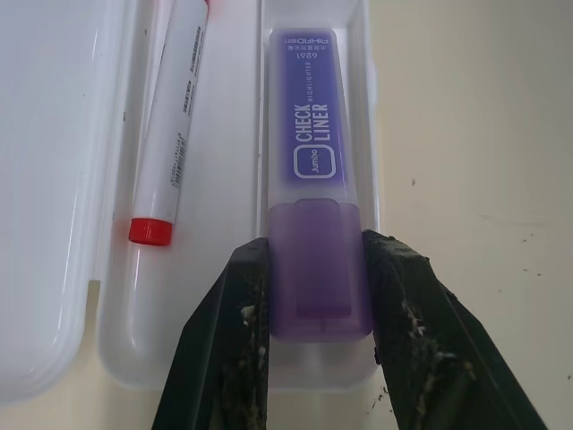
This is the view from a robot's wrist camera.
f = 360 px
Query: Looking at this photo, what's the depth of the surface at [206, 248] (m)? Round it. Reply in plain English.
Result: Around 0.12 m.
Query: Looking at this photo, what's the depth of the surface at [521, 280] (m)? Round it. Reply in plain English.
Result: Around 0.12 m.
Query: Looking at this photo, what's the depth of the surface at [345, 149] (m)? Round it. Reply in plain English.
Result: Around 0.10 m.
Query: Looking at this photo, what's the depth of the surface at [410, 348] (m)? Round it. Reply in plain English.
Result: Around 0.06 m.
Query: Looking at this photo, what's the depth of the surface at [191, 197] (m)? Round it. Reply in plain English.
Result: Around 0.12 m.
